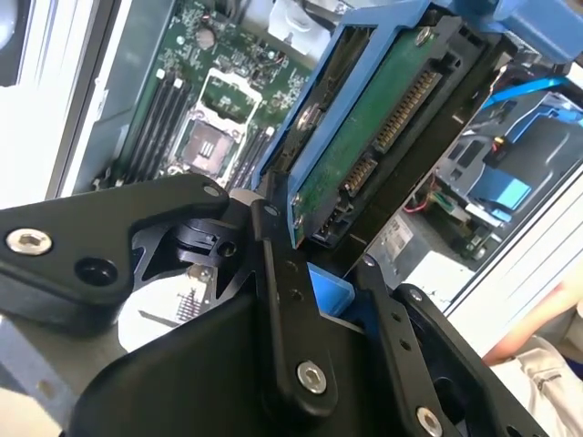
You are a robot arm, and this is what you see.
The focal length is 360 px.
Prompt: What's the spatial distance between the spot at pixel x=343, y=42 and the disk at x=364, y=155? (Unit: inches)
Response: I get 3.5 in.

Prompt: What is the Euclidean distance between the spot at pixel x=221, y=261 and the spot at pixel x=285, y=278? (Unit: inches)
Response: It comes to 1.2 in.

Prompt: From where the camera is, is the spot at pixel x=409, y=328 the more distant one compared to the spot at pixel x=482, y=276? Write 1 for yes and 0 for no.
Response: 0

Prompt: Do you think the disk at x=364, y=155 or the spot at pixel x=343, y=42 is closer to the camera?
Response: Closer: the disk at x=364, y=155

